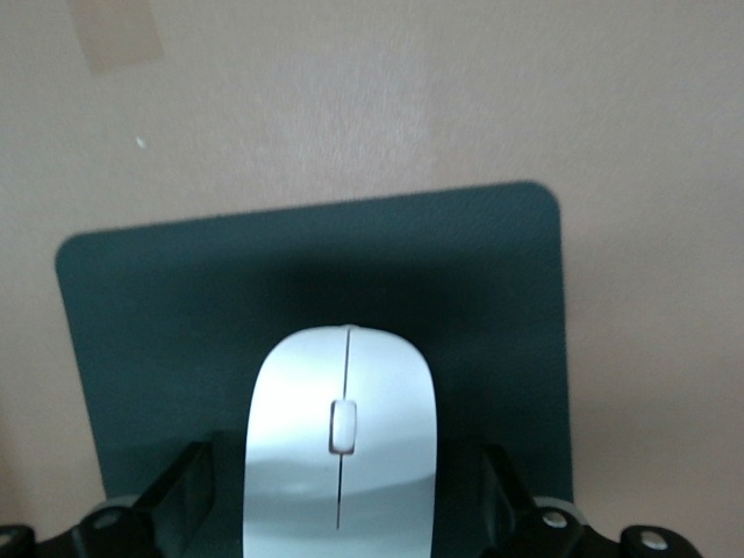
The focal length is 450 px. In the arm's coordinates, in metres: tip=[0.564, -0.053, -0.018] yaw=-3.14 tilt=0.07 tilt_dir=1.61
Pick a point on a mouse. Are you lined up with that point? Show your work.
Mouse: at (340, 479)
Going straight down, the gripper lands at: (347, 454)
Gap right in the image: about 0.000 m
Gap up in the image: about 0.009 m (measured in the arm's xy plane; from this camera angle, the point appears below the landing spot)
Image right, in the arm's axes = (cos(yaw), sin(yaw)) = (cos(-3.14), sin(-3.14)) = (-1.000, -0.002)
Image up, in the arm's axes = (-sin(yaw), cos(yaw)) = (0.002, -1.000)
Move = gap right * image right + gap up * image up = 0.000 * (-1.000, -0.002) + 0.009 * (0.002, -1.000) = (0.000, -0.009) m
Goal = tip + move = (0.564, -0.053) + (0.000, -0.009) = (0.564, -0.062) m
Distance to move = sqrt(0.000^2 + (-0.009)^2) = 0.009 m
Lined up (within 0.02 m)? 0.009 < 0.02, so yes
